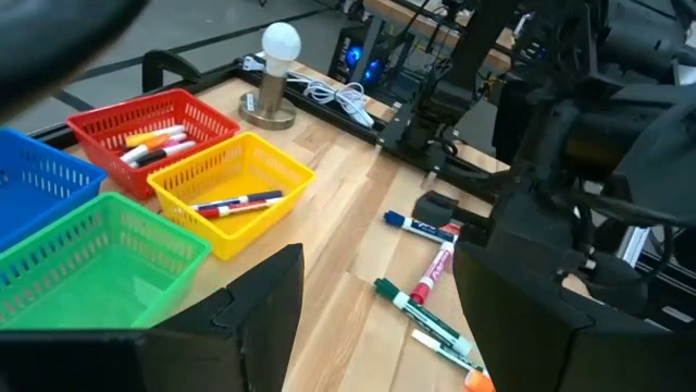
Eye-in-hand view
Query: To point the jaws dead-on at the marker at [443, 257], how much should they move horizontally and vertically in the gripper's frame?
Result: 4.3 inches to the right / 6.8 inches down
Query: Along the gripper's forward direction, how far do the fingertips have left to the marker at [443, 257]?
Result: approximately 12.2 inches
